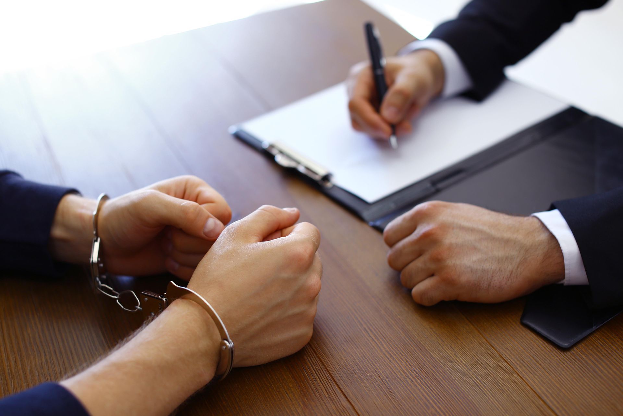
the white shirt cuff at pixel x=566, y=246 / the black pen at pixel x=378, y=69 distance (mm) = 280
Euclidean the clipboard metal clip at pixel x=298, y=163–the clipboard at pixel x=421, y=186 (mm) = 114
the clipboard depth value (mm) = 589
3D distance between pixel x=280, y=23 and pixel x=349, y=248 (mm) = 429
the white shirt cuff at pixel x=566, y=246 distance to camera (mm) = 491
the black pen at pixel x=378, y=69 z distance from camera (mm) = 678
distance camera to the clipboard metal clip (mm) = 613
